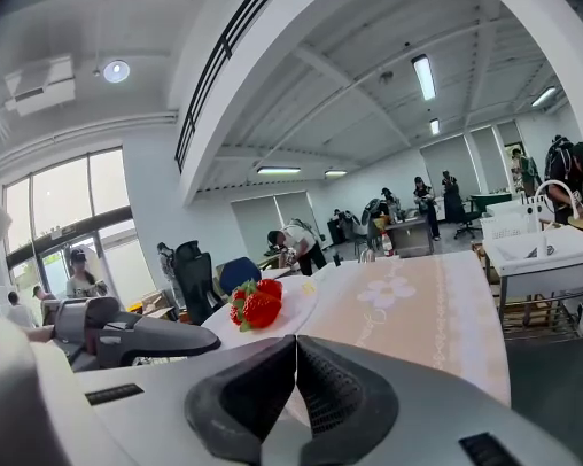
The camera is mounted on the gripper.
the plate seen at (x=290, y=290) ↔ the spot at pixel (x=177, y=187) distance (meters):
4.8
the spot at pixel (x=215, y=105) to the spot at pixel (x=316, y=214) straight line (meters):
4.5
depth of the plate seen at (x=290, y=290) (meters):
0.2
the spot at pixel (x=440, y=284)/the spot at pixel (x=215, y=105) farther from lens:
spot at pixel (x=215, y=105)
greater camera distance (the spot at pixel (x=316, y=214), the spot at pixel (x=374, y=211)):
spot at pixel (x=316, y=214)
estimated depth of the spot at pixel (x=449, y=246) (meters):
2.7
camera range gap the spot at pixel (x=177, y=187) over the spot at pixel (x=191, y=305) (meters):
2.4
